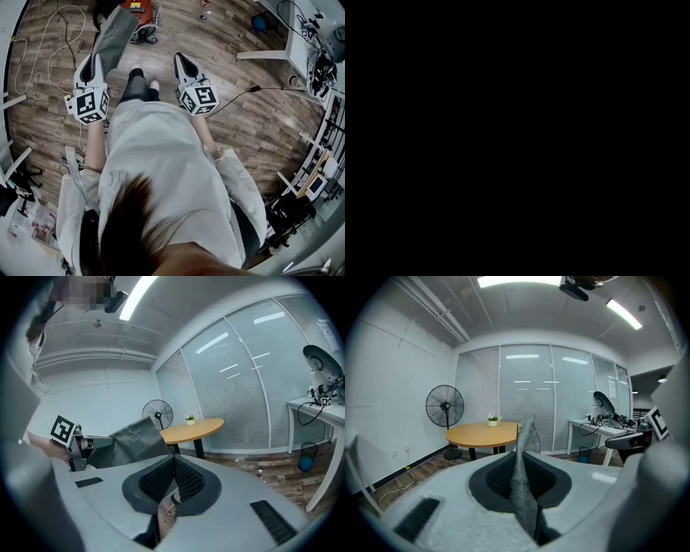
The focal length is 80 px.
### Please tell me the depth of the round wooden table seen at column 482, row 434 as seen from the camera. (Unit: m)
0.73

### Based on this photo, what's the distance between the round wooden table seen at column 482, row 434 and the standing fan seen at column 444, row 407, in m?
1.21

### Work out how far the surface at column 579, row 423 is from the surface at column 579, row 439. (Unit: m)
0.65

